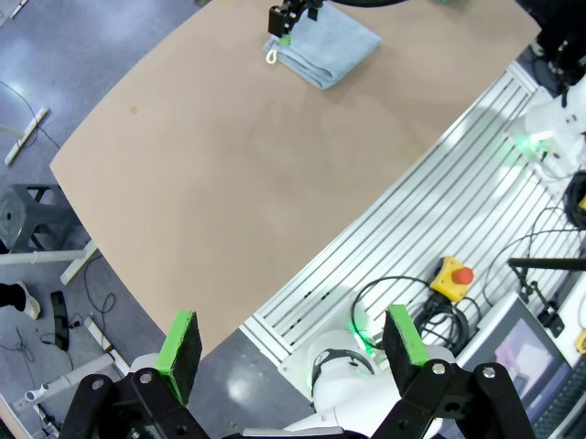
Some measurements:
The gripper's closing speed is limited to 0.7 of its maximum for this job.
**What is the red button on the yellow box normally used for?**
Stopping a machine in an emergency

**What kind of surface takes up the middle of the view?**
It is a plain tan tabletop with very little on it.

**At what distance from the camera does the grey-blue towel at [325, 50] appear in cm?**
about 62.4 cm

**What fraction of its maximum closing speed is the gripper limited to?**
The gripper is limited to 0.7 of its maximum closing speed.

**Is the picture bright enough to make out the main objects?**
Yes, the scene is well lit and the main objects are easy to make out.

